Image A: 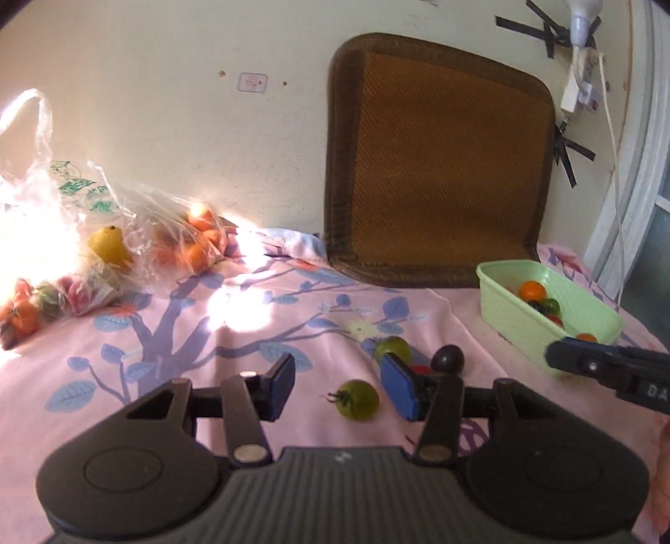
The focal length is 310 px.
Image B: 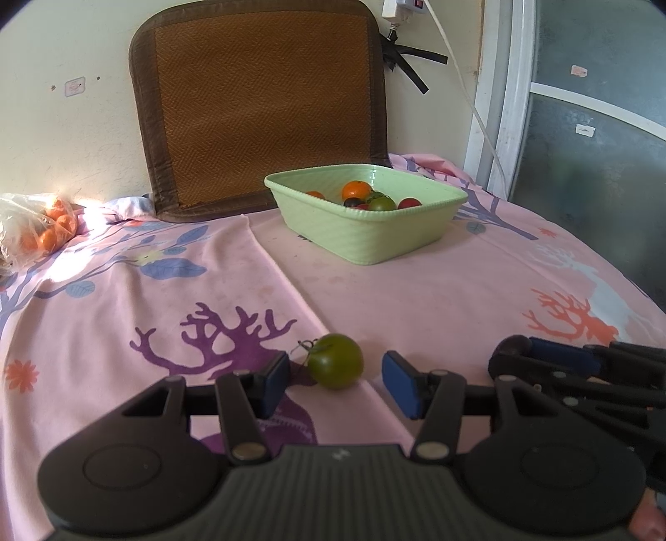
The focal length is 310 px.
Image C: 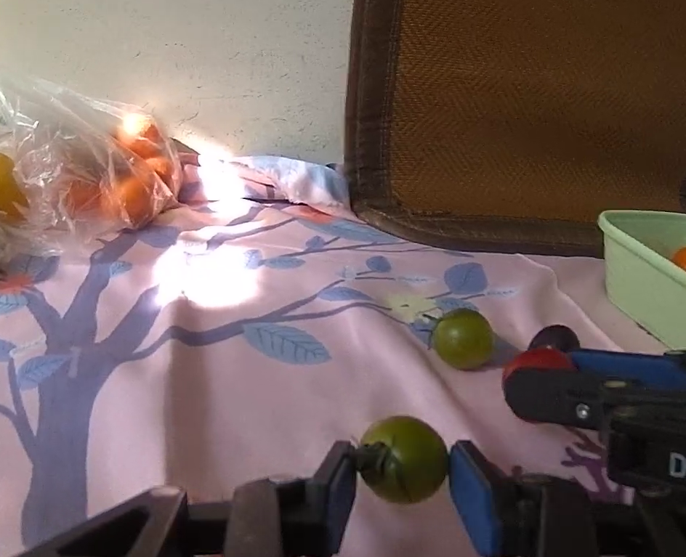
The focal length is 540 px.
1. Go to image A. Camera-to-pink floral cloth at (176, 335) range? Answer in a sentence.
I'd estimate 0.218m.
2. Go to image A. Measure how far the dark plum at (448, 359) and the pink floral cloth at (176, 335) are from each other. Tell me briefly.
~0.208m
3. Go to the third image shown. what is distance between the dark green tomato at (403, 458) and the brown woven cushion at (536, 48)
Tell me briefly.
About 0.364m apart.
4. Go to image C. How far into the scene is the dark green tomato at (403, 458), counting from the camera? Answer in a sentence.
The depth is 0.132m.
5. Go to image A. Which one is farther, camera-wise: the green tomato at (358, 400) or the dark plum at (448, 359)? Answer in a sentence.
The dark plum is the more distant one.
